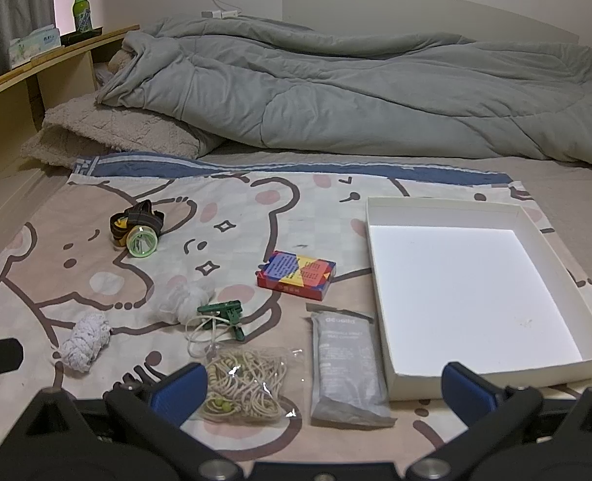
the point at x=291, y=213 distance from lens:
60 cm
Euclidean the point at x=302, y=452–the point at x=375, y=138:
69 cm
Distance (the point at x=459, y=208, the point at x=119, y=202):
63 cm
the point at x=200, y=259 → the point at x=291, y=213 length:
17 cm
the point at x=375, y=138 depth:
80 cm
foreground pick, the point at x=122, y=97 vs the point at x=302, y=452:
The point at x=302, y=452
